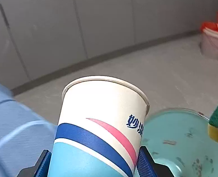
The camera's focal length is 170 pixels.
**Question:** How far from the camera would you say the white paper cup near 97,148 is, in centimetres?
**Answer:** 8.5 cm.

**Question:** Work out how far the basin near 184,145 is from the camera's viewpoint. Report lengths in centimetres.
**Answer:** 39.9 cm.

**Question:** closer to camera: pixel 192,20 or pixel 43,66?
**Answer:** Pixel 43,66.

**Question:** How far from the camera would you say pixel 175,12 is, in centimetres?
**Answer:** 131.9 cm.

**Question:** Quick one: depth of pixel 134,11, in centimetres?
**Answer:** 116.4 cm.

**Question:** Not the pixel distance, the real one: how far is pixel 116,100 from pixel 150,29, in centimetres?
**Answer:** 134.6 cm.

